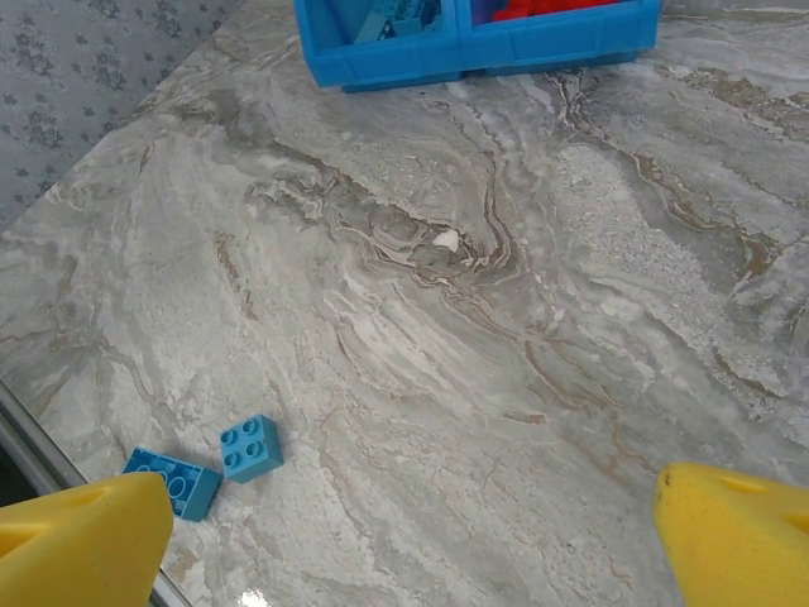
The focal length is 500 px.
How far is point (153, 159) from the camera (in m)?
0.57
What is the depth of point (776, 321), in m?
0.28
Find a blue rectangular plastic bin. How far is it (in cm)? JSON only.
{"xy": [464, 43], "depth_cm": 41.5}
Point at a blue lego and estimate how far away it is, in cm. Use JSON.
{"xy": [250, 445], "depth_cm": 31.2}
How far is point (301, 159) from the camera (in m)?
0.48
